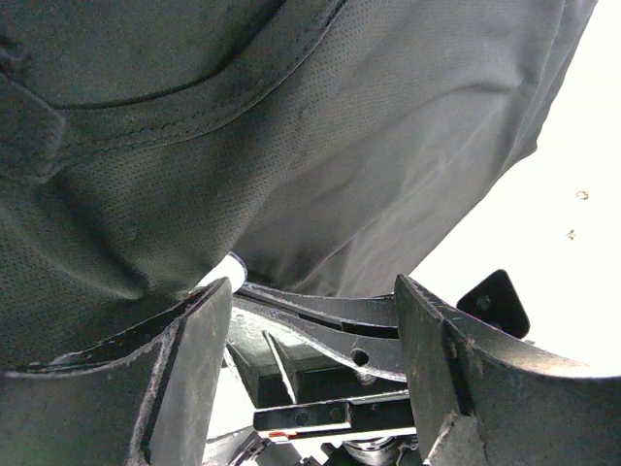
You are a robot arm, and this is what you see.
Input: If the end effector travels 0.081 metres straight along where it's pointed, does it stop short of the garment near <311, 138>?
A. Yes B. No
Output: B
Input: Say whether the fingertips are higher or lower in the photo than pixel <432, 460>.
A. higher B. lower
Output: A
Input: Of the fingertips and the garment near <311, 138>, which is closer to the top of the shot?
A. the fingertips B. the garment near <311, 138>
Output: B
